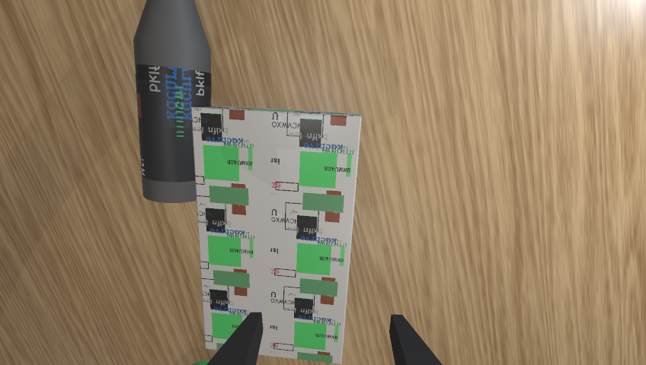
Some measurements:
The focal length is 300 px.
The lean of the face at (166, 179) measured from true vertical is 78°.
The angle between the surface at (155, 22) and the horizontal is 19°.
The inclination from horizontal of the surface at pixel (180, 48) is 39°.
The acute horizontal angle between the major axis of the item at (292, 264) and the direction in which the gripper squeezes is 87°.
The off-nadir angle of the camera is 15°.
